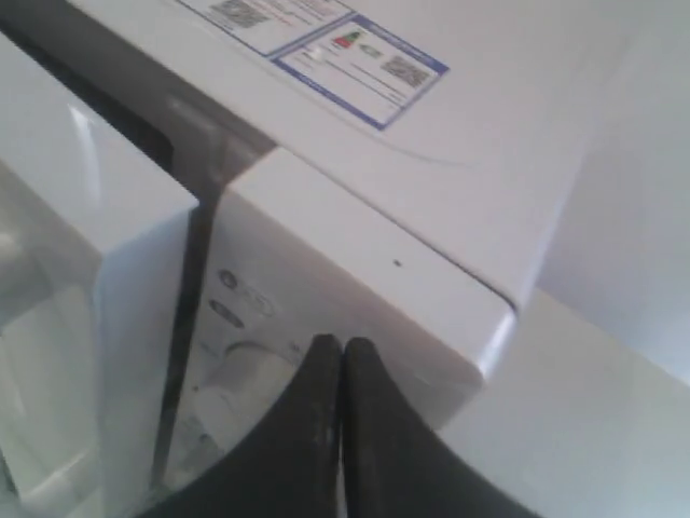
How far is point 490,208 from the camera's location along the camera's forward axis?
0.162 meters

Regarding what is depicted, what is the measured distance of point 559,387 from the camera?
0.462m

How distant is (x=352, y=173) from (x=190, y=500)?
107 mm

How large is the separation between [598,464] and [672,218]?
0.235m

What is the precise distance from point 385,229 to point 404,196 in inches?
0.61

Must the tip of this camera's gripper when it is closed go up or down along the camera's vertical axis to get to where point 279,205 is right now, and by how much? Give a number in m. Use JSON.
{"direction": "up", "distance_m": 0.040}

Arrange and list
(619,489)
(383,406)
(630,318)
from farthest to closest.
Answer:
(630,318), (619,489), (383,406)

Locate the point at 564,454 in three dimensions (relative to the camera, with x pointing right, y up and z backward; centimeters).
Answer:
(17.2, -17.0, -41.9)

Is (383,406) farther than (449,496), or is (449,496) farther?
(383,406)

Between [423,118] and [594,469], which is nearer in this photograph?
[423,118]

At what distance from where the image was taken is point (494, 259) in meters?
0.147

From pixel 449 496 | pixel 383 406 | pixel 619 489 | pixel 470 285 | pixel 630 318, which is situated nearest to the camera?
pixel 449 496

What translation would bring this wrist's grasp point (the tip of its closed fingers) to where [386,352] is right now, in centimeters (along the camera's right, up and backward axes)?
(1.1, 0.3, -1.4)

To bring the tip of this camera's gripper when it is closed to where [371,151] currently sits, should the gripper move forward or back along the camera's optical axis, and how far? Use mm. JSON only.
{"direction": "forward", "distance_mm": 43}

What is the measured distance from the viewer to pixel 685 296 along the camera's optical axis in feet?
1.738

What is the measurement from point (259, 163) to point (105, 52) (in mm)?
71

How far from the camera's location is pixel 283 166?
147mm

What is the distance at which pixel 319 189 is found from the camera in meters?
0.146

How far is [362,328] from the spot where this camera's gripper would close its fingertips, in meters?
0.018

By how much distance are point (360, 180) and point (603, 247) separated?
1.555 ft

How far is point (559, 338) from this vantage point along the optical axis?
50.2 centimetres

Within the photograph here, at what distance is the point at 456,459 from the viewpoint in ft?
0.242

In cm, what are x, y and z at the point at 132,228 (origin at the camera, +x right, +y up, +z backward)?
(-4.8, 0.2, -12.0)

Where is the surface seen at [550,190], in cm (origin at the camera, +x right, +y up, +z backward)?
(6.8, 1.5, -17.7)

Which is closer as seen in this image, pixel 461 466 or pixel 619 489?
pixel 461 466

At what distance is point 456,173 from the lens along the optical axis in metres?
0.169

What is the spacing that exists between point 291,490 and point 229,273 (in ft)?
0.309
